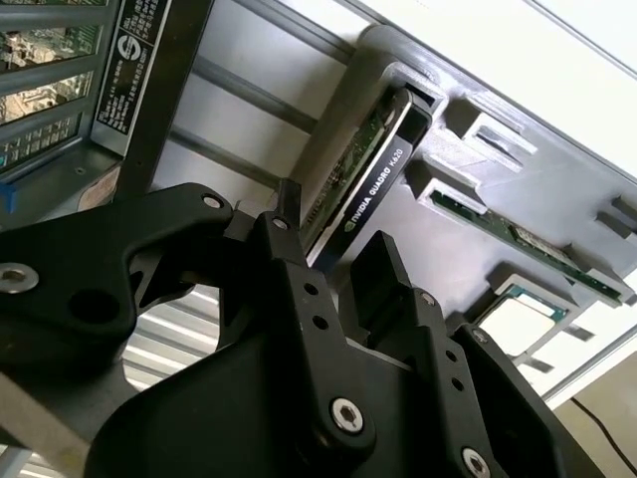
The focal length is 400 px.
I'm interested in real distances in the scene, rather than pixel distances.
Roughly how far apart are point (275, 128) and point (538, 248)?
0.516 feet

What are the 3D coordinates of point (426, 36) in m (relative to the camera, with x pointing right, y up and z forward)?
(0.051, 0.095, 0.184)

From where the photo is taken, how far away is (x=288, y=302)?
0.082 meters

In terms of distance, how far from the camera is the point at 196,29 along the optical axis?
0.561 feet

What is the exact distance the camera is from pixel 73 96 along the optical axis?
0.531ft

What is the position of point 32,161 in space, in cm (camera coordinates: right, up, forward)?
(-11.3, 3.0, 15.4)

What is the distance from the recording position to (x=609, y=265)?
0.779 feet

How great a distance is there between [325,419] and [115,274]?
0.149ft

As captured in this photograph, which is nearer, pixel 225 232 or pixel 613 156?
pixel 225 232

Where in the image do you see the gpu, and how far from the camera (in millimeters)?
[382, 164], 136 millimeters

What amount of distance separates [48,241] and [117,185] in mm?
147

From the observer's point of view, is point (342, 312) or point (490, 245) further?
point (490, 245)

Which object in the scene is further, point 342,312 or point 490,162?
point 490,162

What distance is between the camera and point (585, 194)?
21.6cm

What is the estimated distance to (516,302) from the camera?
0.781 ft

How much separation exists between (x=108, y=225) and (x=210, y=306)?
0.201 metres

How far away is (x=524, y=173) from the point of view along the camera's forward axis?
0.211 metres

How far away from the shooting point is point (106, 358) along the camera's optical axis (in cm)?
6.4
